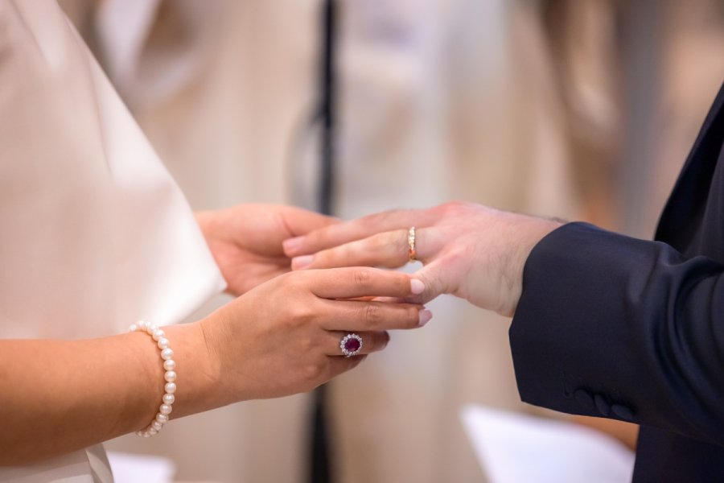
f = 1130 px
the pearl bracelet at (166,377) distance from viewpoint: 662 mm
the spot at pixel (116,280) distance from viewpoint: 689 mm
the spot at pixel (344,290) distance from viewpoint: 679 mm
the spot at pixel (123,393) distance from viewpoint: 643 mm
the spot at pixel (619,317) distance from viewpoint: 629 mm
